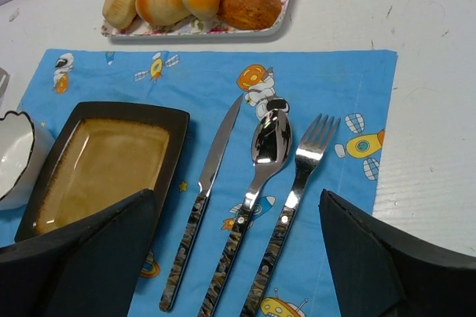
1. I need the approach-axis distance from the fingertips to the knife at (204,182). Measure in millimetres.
107 mm
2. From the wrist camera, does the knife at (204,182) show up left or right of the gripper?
left
